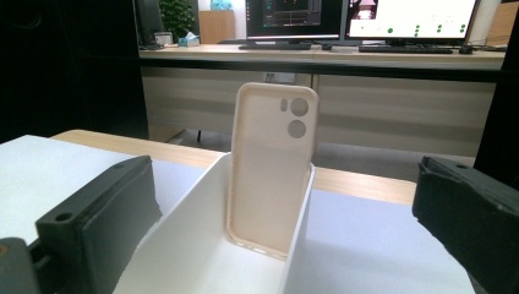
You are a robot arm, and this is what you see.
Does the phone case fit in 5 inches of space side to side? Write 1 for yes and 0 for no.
1
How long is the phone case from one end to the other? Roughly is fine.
Roughly 7 inches
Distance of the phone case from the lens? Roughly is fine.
Roughly 10 inches
